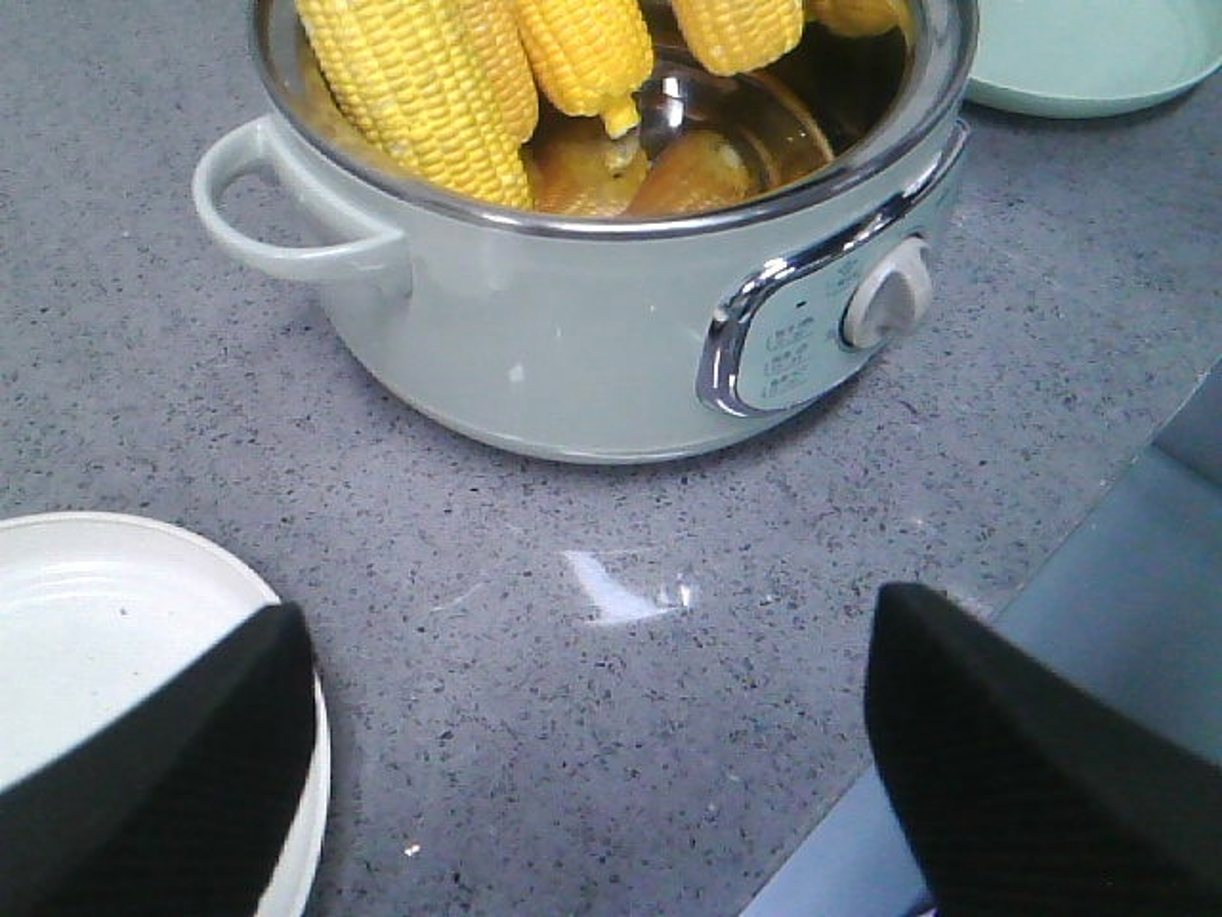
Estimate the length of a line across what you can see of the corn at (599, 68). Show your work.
True span: about 4.6 cm
Endpoints: (533, 68), (650, 68)
Span in the image = 650 - 533 = 117 px
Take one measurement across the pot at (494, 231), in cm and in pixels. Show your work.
True span: about 22.5 cm
Endpoints: (207, 231), (940, 231)
Span in the image = 940 - 207 = 733 px
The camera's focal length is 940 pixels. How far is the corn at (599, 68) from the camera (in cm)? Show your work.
Depth = focal length * true span / span in the image = 940 * 4.6 / 117 = 37.0 cm
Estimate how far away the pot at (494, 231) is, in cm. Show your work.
Depth = focal length * true span / span in the image = 940 * 22.5 / 733 = 28.9 cm
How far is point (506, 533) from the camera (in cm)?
35.6
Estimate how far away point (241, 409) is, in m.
0.390
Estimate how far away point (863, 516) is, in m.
0.358
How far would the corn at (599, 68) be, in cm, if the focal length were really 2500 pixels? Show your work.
Depth = focal length * true span / span in the image = 2500 * 4.6 / 117 = 98.3 cm
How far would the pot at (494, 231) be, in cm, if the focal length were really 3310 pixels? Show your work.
Depth = focal length * true span / span in the image = 3310 * 22.5 / 733 = 101.6 cm
